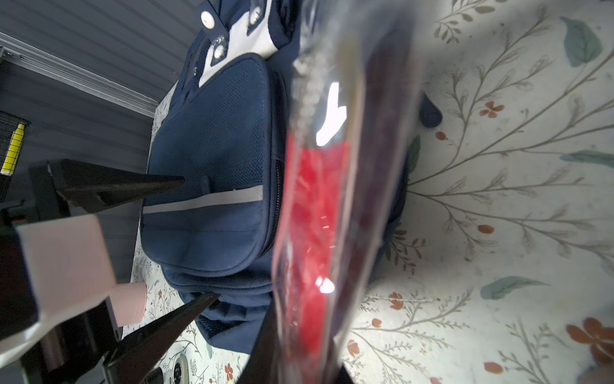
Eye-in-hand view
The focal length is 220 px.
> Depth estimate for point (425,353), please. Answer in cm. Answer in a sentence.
The scene depth at point (425,353) is 15.4 cm.
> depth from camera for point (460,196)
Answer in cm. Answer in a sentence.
Point (460,196) has a depth from the camera of 15.7 cm.
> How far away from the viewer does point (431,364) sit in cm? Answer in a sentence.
The distance from the camera to point (431,364) comes out to 15.0 cm.
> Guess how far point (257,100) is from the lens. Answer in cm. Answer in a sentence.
Along the camera's viewing axis, point (257,100) is 15.3 cm out.
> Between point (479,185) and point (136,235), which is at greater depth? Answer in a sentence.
Of point (479,185) and point (136,235), the one with the larger depth is point (136,235).
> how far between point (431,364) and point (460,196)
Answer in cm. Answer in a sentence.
The real-world distance between point (431,364) and point (460,196) is approximately 11.3 cm.
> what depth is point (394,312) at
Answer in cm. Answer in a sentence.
The z-distance from the camera to point (394,312) is 17.1 cm.
